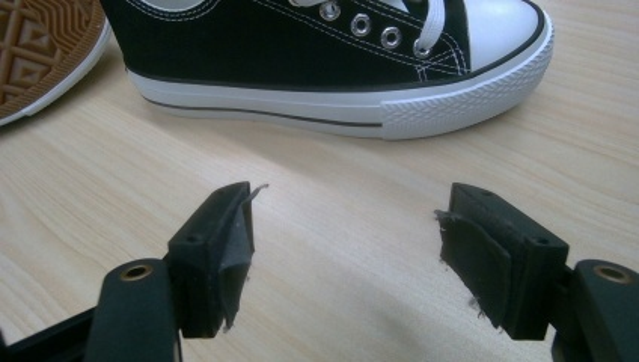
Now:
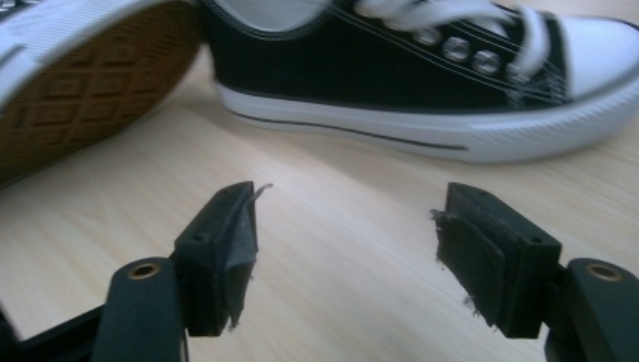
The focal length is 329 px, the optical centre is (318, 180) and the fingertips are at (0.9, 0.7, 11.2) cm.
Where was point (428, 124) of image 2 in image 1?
[344, 103]
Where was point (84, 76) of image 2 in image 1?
out of view
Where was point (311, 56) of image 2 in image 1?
[218, 37]
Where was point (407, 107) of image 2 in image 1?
[321, 87]
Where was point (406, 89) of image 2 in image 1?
[318, 68]
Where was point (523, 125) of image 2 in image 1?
[434, 100]
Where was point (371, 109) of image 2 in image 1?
[286, 90]
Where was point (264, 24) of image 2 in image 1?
[167, 5]
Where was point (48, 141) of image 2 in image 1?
out of view
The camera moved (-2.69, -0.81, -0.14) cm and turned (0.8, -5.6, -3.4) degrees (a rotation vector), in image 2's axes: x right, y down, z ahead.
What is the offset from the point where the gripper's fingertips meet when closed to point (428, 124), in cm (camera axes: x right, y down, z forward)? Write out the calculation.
In image 1: (344, 103)
Lens distortion: small
With the camera's turn undone = (344, 103) rotated by (-0.8, 5.6, 3.4) degrees = (381, 109)
Parallax in x = 381 − 428 = -47 px
Pixels from centre = 381 − 318 = 63 px
Depth = (focal length × move right − pixels from centre × move ahead) / parallax = (329 × (-2.69) − 63 × (-0.14)) / (-47) = (-885.01 − (-8.82)) / (-47) = -876.19 / (-47) = 18.6 cm
Right of the camera = (x − centre x) × depth / focal length = (428 − 318) × 18.6 / 329 = 6.2 cm
Down from the camera = (y − centre y) × depth / focal length = (124 − 180) × 18.6 / 329 = -3.2 cm
Offset = (right, down, depth) − fingertips = (6.2, -3.2, 18.6) − (0.9, 0.7, 11.2) = (5.3, -3.9, 7.4) cm
Would closing now pinch that exact spot? no
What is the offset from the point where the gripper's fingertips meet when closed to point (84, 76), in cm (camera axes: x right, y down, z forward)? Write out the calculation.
In image 1: out of view, so can't triangulate
Depth ≈ 18.4 cm
Right of the camera ≈ -13.3 cm
Down from the camera ≈ -5.9 cm
Offset = (right, down, depth) − fingertips = (-13.3, -5.9, 18.4) − (0.9, 0.7, 11.2) = (-14.2, -6.6, 7.2) cm
Would closing now pinch that exact spot? no
